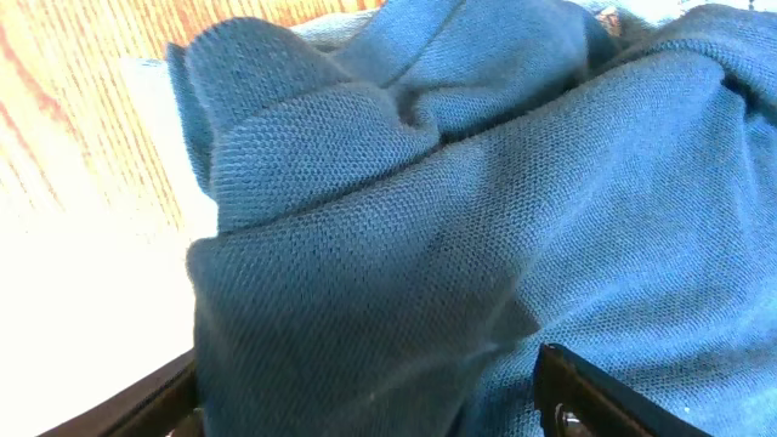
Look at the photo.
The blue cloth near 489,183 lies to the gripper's right.
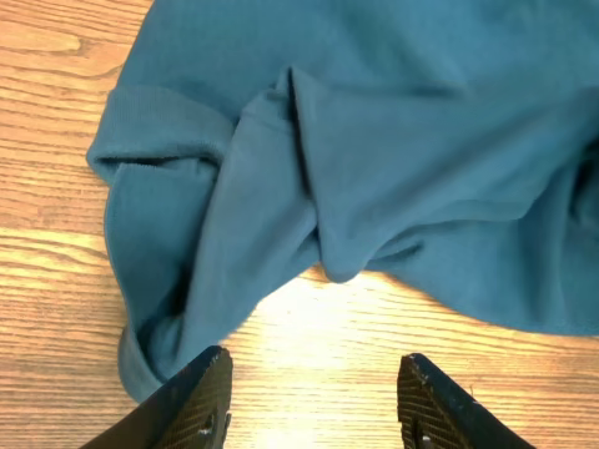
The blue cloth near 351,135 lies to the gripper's right.
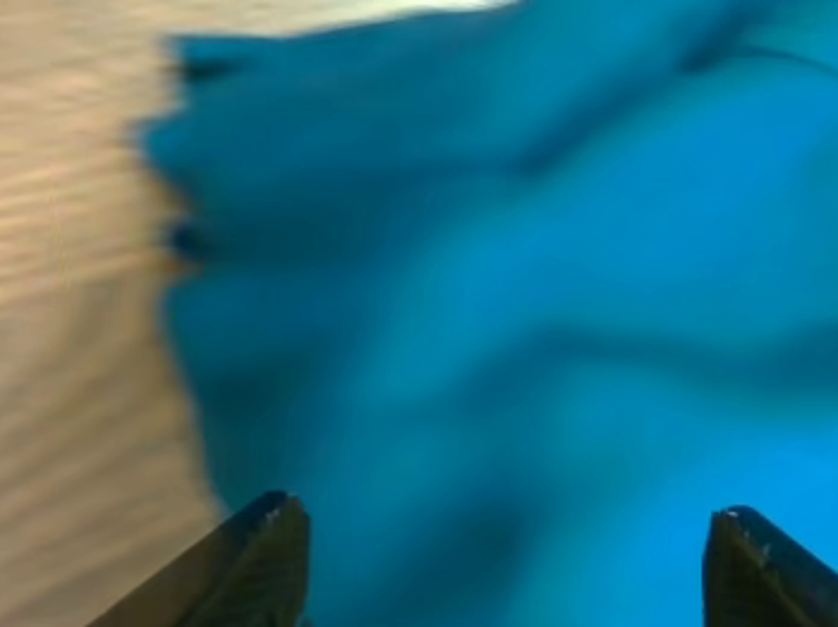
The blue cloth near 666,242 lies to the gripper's right.
